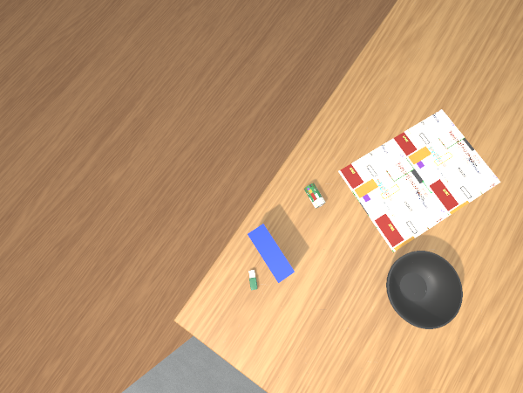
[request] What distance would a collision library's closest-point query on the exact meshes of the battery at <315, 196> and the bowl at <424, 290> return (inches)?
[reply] 7.1 inches.
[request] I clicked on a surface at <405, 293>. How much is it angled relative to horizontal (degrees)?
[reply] 2 deg.
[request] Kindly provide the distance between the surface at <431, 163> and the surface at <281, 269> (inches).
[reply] 16.6 inches.
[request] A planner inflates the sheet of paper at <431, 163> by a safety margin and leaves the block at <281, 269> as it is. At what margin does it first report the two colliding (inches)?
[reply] 8.0 inches.
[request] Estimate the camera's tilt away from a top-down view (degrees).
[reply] 13 deg.
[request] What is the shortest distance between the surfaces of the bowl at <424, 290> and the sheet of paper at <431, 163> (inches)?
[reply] 1.1 inches.
